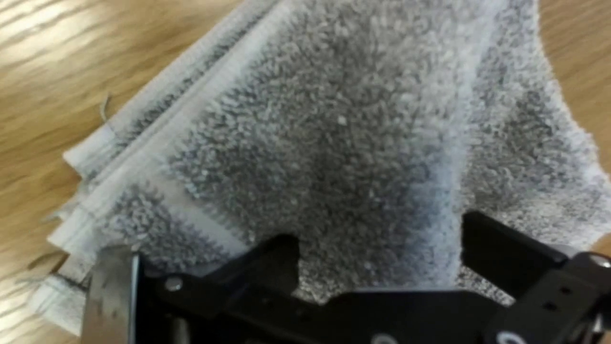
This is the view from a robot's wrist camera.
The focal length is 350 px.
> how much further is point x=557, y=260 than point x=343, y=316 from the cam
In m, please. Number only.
0.036
